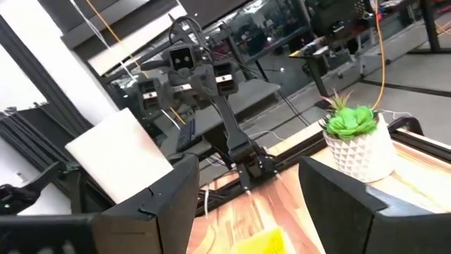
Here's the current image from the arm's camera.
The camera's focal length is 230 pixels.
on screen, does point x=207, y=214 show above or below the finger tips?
Below
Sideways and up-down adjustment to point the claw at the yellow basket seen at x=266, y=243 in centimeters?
Right 6.2 cm, down 32.1 cm
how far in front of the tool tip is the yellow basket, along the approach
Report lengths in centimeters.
Roughly 24.8 cm
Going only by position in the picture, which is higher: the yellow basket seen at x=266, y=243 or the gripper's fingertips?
The gripper's fingertips
